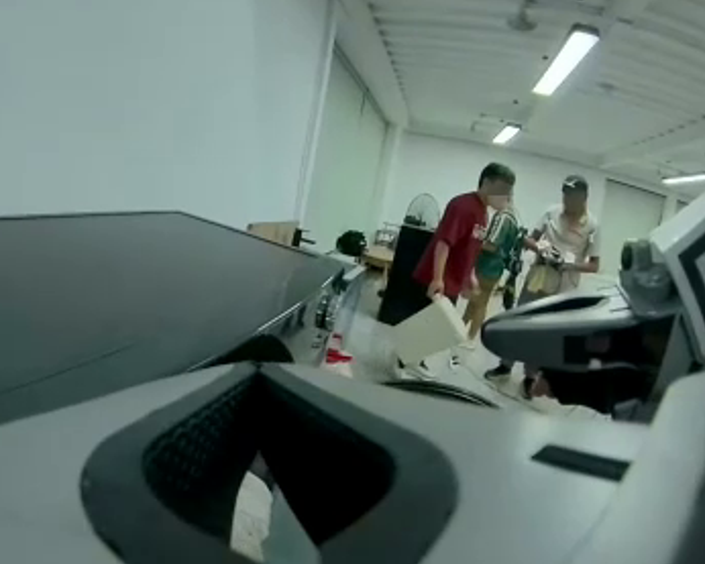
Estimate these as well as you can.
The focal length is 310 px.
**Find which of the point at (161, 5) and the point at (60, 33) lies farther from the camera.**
the point at (161, 5)

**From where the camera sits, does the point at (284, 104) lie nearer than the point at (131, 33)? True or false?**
false

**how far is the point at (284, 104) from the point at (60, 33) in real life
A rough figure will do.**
132 cm

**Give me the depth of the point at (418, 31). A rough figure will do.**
248 cm

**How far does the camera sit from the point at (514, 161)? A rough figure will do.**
537 cm

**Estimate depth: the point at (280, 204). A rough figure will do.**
191 cm

